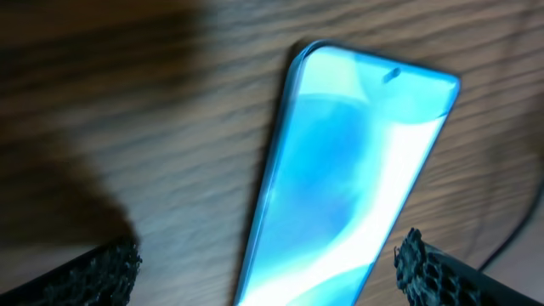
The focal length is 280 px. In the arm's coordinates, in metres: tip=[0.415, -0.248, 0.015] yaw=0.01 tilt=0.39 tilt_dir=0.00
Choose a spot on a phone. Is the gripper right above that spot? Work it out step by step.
Phone: at (367, 102)
Where the gripper would land: (255, 224)
Error right in the image ~ 0.041 m
Error up in the image ~ 0.046 m
Image right, in the arm's axes = (cos(yaw), sin(yaw)) = (cos(0.01), sin(0.01)) = (1.000, 0.010)
Image up, in the arm's axes = (-sin(yaw), cos(yaw)) = (-0.010, 1.000)
Move = error right * image right + error up * image up = 0.041 * (1.000, 0.010) + 0.046 * (-0.010, 1.000) = (0.041, 0.046) m
Goal = tip + move = (0.415, -0.248) + (0.041, 0.046) = (0.456, -0.202) m
Length of the move = sqrt(0.041**2 + 0.046**2) = 0.062 m
Lined up (within 0.02 m)? 0.062 >= 0.02, so no
